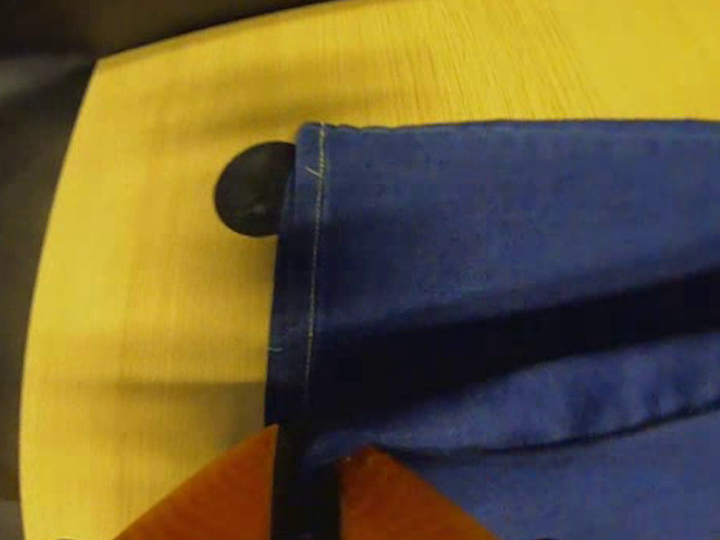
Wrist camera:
### Find the depth of the spot at pixel column 587, row 266. Give it in metres. Number only.
0.253

### camera to the yellow counter at column 158, row 288 distance pls
Give it in metres. Number only. Answer "absent" if you can't see it.
0.307

